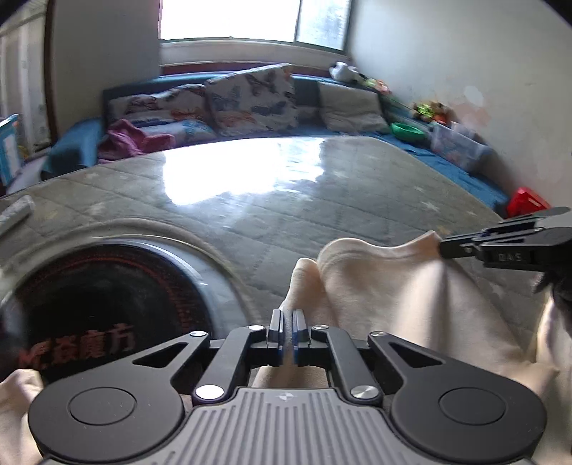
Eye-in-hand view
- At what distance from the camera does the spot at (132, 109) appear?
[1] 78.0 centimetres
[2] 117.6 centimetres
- [2] 117.6 centimetres
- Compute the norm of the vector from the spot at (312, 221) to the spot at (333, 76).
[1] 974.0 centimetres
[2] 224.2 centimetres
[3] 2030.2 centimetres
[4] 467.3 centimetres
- [2] 224.2 centimetres
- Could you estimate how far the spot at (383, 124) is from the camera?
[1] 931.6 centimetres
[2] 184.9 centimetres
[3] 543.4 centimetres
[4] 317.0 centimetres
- [2] 184.9 centimetres
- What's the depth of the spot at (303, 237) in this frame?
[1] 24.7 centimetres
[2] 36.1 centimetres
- [1] 24.7 centimetres
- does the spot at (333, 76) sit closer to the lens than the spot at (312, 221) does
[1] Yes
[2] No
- [2] No
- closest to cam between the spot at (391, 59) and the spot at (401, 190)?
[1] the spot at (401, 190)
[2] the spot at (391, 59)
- [1] the spot at (401, 190)
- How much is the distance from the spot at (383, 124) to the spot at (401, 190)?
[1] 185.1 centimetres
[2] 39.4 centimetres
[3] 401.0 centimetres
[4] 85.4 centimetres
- [1] 185.1 centimetres
